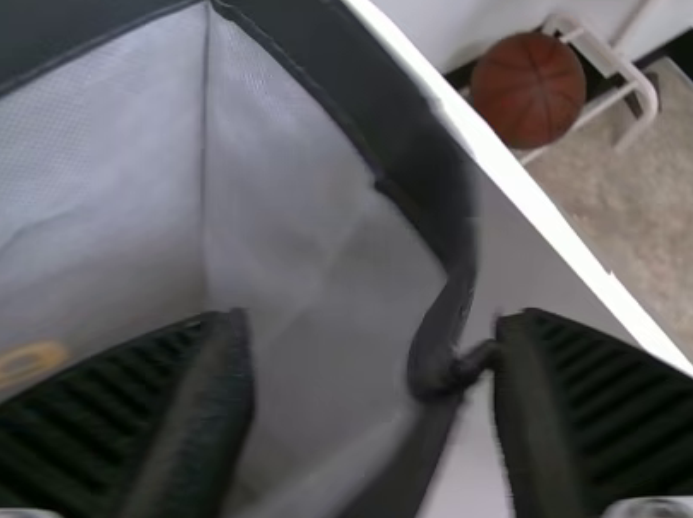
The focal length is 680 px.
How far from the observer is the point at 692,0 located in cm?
155.9

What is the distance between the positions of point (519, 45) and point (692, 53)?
2.479 feet

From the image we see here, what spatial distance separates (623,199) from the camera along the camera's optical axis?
5.257 feet

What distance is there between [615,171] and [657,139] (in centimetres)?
20.2

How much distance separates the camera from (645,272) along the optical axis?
1.52 m

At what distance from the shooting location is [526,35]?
1.31 metres

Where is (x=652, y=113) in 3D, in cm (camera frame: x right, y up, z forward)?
(72.0, 34.4, 152.5)

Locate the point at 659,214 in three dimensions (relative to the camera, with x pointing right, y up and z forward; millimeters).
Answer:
(779, 112, 1604)

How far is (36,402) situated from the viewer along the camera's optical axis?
91 mm

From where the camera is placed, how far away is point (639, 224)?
5.175ft

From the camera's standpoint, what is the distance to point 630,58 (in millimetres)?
1668

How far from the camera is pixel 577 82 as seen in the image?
131.4 centimetres

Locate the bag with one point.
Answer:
(308,38)
